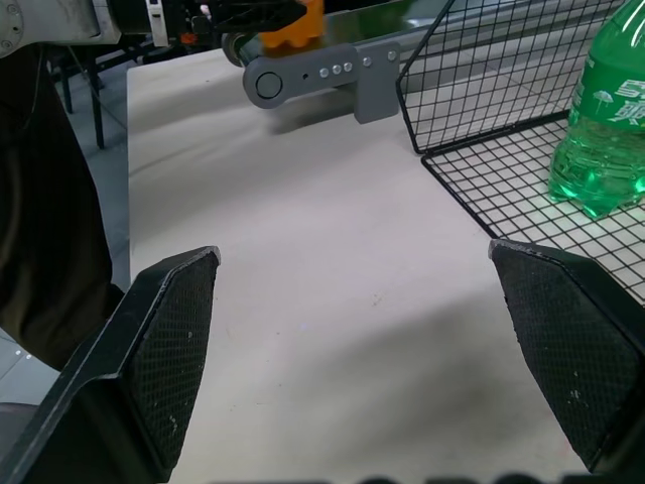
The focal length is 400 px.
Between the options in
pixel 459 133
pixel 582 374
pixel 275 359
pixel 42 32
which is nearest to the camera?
pixel 582 374

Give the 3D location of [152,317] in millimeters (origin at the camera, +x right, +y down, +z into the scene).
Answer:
(-27, 12, 64)

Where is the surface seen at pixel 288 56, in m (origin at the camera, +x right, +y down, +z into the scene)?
(-0.022, -0.142, 0.305)

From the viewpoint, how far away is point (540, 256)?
80 mm

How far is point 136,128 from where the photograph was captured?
0.400 metres

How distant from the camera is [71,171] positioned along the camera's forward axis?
668mm

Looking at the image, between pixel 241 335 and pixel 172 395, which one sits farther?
pixel 241 335

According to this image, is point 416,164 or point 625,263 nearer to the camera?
point 625,263

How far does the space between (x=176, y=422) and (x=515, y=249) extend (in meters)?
0.080

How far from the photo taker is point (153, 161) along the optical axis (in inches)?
13.84

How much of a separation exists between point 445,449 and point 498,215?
161mm

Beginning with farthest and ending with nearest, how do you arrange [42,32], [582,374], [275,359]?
[42,32]
[275,359]
[582,374]

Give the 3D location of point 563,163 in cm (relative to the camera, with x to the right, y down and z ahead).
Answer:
(15.8, -5.0, 25.4)

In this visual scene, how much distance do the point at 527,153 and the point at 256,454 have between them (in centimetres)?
28.9

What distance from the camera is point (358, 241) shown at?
0.844 feet

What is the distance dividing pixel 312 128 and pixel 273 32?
0.282 feet

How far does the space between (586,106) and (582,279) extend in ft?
0.681

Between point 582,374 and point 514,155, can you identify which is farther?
point 514,155

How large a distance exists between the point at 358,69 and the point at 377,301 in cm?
20.2

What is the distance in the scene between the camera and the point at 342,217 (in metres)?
0.276

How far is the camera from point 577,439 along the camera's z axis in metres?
0.070

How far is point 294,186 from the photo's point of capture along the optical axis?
0.306 metres

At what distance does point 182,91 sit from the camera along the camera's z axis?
45.6 cm
